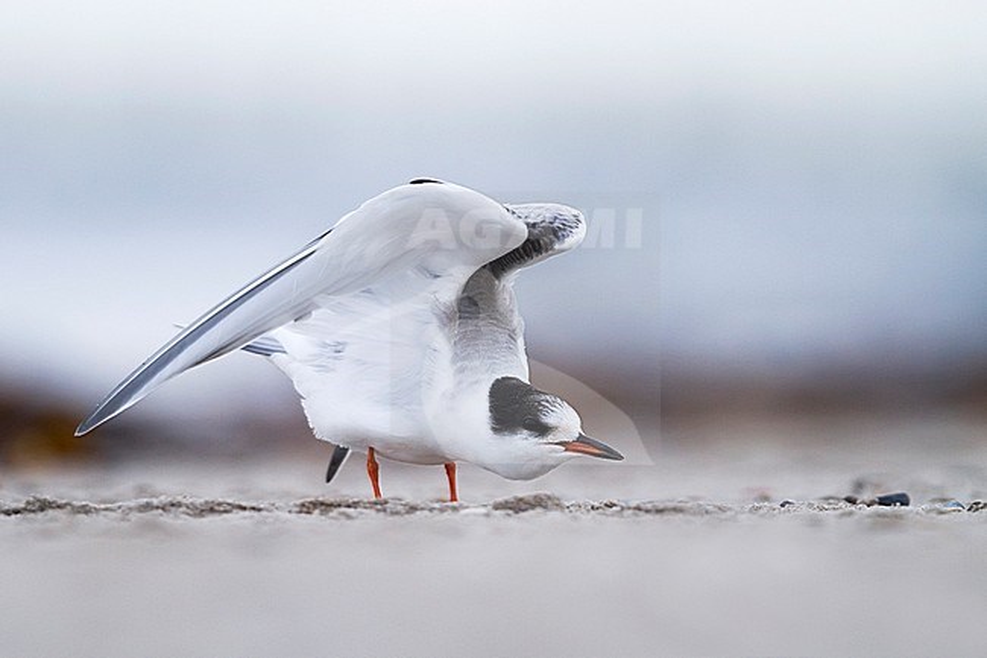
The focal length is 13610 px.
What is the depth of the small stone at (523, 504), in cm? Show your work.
Edge pixels: (491, 507), (562, 501)
True size ~ 3.7 cm
Size in the image = sqrt((562 - 491)**2 + (507 - 501)**2) = 71 px
Depth = focal length * true size / size in the image = 13610 * 3.7 / 71 = 709.3 cm
